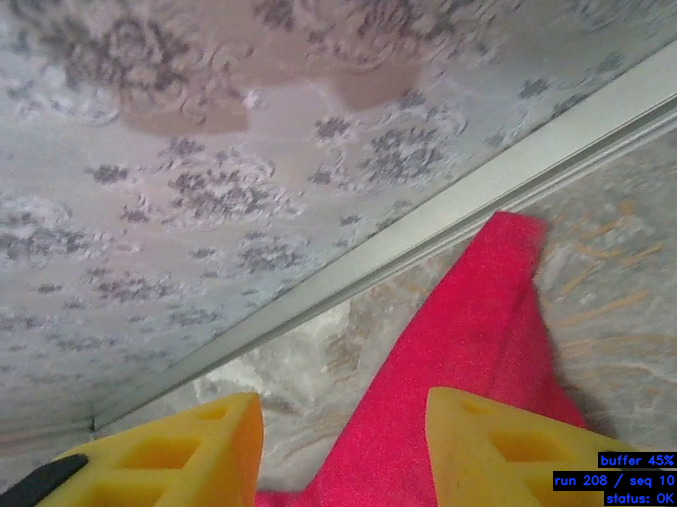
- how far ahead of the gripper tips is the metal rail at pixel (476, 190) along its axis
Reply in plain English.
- Estimated 13.0 centimeters.
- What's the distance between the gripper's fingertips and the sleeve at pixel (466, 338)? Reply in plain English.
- About 11.6 centimeters from the sleeve at pixel (466, 338).
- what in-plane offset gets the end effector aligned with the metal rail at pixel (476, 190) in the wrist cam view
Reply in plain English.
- Adjust 6.8 centimeters right and 1.3 centimeters up.
